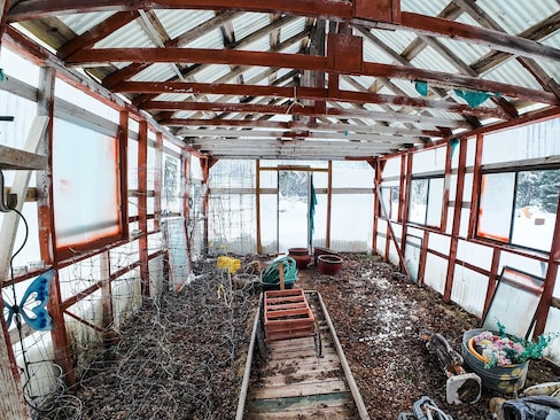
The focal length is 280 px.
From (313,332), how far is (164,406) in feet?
6.93

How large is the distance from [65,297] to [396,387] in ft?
13.7

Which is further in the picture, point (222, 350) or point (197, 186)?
point (197, 186)

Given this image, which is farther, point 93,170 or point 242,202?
point 242,202

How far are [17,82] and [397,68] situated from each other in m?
3.69

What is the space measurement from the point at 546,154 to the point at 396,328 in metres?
3.74

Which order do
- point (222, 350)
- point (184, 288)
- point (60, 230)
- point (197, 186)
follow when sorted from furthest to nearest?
point (197, 186)
point (184, 288)
point (222, 350)
point (60, 230)

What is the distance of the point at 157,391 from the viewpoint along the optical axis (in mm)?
3454

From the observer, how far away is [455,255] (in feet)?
18.6

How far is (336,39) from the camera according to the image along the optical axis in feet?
8.90

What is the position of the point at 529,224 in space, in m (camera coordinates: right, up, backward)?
(4.14, -0.24, -4.04)

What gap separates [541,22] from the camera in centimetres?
258

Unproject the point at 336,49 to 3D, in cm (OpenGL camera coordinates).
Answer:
(59, 156, -272)

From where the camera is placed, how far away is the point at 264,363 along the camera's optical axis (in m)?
3.88

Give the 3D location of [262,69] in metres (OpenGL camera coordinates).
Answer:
(-0.26, 2.53, -5.20)

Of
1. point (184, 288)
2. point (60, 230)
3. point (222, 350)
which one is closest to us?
point (60, 230)

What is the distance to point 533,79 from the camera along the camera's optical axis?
134 inches

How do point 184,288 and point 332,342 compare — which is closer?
point 332,342

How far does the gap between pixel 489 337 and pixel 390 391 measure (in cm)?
168

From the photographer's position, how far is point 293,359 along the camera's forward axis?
390cm

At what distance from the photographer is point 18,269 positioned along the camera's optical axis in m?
2.93

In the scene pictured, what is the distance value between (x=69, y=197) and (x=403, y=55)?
5.03m

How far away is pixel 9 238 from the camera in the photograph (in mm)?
2621
